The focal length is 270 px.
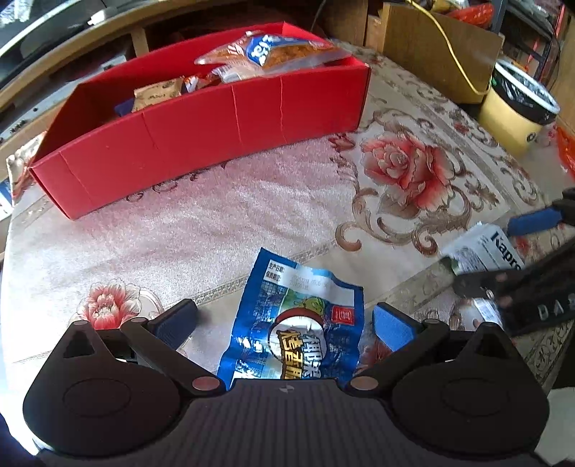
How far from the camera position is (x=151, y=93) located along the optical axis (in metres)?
0.19

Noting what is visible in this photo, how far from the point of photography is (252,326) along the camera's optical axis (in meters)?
0.13

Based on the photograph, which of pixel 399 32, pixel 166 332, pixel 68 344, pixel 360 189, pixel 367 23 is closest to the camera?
pixel 68 344

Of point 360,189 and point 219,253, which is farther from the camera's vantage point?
point 360,189

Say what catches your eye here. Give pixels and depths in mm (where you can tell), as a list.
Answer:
- red box (201, 126): 173 mm
- wooden shelf (72, 40)
- black liner (514, 108)
- blue snack packet (298, 320): 132 mm
- cardboard box (435, 47): 381 mm

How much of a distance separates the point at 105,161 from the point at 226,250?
114 millimetres

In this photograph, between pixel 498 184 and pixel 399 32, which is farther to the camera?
pixel 399 32

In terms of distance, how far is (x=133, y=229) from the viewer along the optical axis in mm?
178

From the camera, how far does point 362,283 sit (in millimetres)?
160

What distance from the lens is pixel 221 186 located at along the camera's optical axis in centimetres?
19.8

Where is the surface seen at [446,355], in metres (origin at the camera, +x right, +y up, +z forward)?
(0.058, -0.042, 0.080)

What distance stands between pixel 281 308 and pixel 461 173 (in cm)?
21.1

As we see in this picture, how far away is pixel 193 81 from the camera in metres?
0.25

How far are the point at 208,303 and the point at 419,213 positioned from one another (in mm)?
163

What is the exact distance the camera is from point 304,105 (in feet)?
0.63

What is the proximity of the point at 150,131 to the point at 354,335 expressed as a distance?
0.18 m

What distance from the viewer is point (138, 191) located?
0.640 feet

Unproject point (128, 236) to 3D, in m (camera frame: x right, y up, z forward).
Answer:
(-0.117, 0.004, 0.174)
